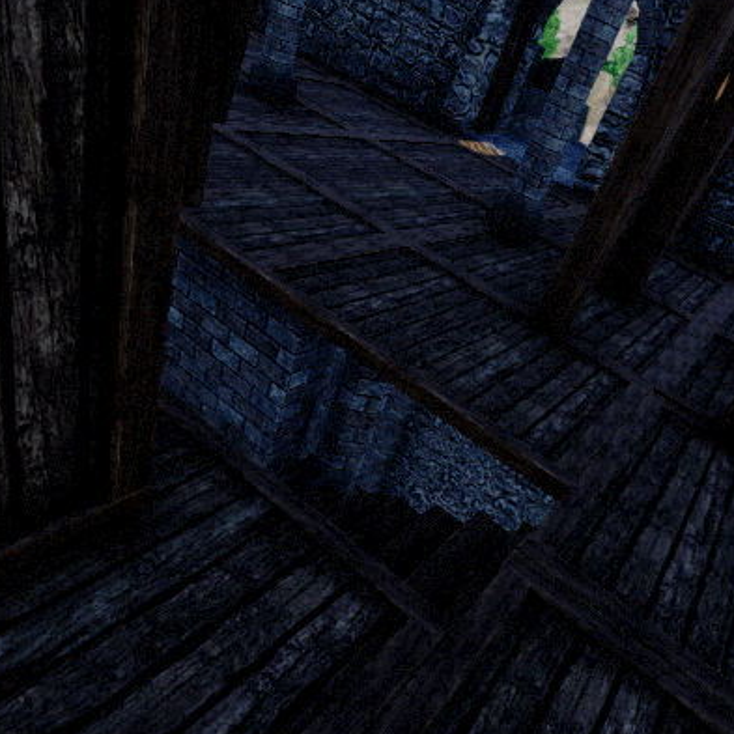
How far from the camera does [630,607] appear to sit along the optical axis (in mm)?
2931

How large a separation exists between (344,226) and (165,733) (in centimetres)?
523

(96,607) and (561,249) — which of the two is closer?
(96,607)

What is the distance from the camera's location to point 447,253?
22.2 ft

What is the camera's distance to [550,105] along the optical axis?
7.39 meters

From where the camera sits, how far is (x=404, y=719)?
214 cm

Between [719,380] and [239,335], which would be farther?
[719,380]

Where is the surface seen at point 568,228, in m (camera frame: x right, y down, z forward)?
(3.28, -2.18, 9.59)

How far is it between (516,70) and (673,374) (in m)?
10.0

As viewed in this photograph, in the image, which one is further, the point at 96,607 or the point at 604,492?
the point at 604,492

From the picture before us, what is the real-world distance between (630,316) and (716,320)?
74.0 inches

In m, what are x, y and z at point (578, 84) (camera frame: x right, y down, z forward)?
(2.50, -3.26, 7.14)

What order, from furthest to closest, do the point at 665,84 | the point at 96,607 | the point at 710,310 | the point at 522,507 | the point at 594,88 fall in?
the point at 594,88 → the point at 522,507 → the point at 710,310 → the point at 665,84 → the point at 96,607

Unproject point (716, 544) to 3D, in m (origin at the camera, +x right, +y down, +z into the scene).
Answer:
(2.34, 1.19, 3.68)

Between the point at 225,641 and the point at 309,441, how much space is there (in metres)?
11.3

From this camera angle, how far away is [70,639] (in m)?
2.13

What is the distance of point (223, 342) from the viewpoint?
18.2 ft

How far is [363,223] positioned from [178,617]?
5121 mm

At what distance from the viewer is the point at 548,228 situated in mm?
9151

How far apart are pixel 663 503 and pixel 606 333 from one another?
2.74 meters

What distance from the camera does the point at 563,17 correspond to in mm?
54993

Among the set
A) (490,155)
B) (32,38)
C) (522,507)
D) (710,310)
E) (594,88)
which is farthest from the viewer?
(594,88)

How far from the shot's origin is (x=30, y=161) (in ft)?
5.19
